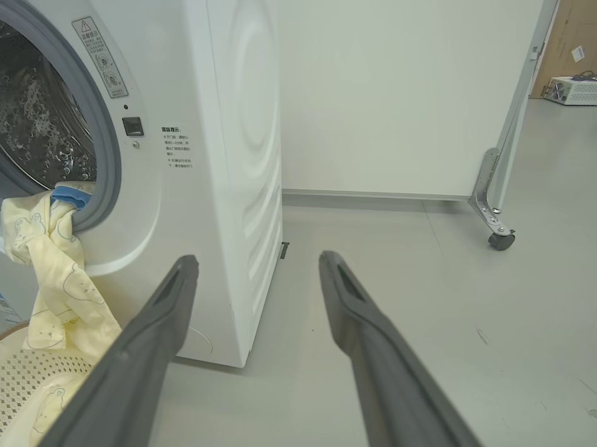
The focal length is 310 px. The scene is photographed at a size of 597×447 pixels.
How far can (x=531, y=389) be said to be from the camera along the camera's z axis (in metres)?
0.59

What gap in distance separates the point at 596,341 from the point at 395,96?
2.322 feet

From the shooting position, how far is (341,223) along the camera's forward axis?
1.00m

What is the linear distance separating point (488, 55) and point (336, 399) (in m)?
0.88

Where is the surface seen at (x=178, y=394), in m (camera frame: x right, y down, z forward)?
(-0.221, 0.319, 0.544)

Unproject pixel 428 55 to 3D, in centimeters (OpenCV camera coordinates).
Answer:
(33.1, -42.8, 81.5)

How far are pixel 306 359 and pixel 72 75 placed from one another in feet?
1.96

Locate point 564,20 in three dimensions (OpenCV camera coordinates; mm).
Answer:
(1614, -1239, 1961)

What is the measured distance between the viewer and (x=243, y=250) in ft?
1.62

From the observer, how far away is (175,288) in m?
0.09

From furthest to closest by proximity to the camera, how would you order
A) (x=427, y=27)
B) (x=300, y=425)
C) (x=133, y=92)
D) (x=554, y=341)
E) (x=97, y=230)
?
1. (x=427, y=27)
2. (x=554, y=341)
3. (x=300, y=425)
4. (x=97, y=230)
5. (x=133, y=92)

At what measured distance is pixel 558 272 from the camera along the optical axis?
84.4 centimetres

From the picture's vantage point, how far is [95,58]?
0.979 ft

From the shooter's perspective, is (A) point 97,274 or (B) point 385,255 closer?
(A) point 97,274

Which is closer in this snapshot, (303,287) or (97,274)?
(97,274)

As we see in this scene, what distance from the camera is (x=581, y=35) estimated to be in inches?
77.74

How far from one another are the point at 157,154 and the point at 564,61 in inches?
106.05

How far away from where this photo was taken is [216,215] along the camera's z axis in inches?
14.75

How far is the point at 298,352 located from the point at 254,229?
27.7 centimetres

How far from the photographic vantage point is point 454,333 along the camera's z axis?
0.68 m

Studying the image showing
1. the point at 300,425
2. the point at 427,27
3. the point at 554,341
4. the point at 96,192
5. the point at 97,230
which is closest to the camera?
the point at 96,192

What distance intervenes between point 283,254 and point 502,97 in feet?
2.37
